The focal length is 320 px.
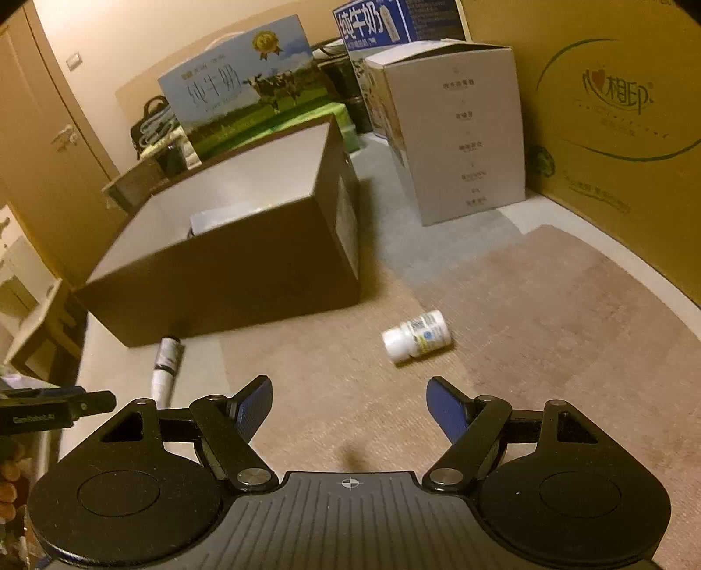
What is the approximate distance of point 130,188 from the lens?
51.4 centimetres

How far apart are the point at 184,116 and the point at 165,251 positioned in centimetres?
38.2

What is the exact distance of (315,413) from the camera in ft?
0.798

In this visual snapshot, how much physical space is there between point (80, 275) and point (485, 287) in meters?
2.231

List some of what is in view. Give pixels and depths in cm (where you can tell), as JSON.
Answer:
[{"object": "white carton", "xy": [451, 131], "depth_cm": 27.4}, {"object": "large cardboard box", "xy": [614, 109]}, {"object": "small white pill bottle", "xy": [416, 336], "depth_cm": 23.3}]

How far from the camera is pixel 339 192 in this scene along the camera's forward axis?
30.9 centimetres

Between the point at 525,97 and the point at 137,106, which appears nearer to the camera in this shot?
the point at 525,97

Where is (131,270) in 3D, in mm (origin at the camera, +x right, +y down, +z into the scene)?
(-214, -33, 273)

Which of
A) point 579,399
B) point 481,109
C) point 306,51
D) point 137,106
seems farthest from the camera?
point 137,106

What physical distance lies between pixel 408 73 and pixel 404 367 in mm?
251

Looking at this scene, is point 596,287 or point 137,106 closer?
point 596,287

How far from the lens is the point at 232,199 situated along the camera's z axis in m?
0.483

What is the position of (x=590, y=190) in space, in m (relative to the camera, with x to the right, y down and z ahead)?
(0.248, -0.116, 0.252)

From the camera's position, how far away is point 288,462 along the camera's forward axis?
221 mm

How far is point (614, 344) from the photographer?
0.625 feet

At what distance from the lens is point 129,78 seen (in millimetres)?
1079

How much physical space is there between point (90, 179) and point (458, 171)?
191.8 centimetres

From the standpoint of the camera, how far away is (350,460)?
209mm
